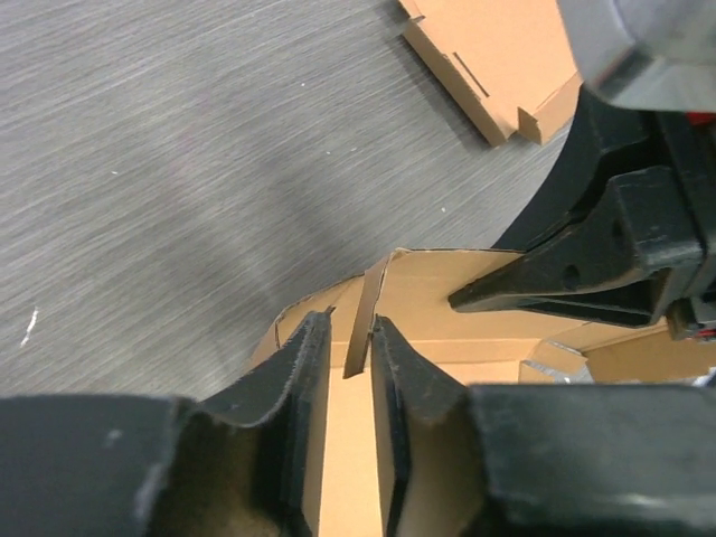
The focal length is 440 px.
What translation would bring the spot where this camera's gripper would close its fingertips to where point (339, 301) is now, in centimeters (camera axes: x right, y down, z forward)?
(-0.4, -0.6, 2.1)

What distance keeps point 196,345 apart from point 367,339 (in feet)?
0.655

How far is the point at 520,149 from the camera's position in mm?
406

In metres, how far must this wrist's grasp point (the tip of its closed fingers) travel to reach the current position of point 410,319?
0.084

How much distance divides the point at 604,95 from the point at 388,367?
0.210ft

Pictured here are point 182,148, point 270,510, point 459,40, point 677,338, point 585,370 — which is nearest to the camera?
point 270,510

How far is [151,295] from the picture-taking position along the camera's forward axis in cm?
29.7

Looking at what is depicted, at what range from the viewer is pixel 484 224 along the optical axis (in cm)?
38.6

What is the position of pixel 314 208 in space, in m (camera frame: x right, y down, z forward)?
(-0.034, -0.048, 0.338)

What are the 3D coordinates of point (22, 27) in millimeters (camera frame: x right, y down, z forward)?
(-221, -160, 287)

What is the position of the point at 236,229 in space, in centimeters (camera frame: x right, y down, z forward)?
(-8.9, -3.0, 31.9)

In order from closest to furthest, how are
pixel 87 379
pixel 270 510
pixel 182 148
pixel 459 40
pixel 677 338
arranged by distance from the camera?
pixel 270 510 < pixel 677 338 < pixel 87 379 < pixel 182 148 < pixel 459 40

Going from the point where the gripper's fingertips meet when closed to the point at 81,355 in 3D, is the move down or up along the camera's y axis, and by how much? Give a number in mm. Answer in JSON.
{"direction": "down", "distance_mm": 36}

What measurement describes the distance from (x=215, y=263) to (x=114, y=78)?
145 millimetres

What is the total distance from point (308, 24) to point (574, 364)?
1.123 ft

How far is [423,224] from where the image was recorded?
0.367m

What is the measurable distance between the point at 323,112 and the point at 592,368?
0.288 metres

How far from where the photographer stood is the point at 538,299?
6.84 inches

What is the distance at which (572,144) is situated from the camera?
0.119m

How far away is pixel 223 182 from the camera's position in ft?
1.046

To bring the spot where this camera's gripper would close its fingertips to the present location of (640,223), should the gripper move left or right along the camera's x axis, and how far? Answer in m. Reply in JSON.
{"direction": "right", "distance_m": 0.062}

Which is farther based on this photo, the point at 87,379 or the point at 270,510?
the point at 87,379

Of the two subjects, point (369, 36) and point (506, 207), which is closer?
point (369, 36)

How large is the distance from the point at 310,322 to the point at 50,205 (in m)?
0.245

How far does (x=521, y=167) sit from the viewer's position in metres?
0.405

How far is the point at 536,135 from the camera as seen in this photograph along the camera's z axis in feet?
1.257
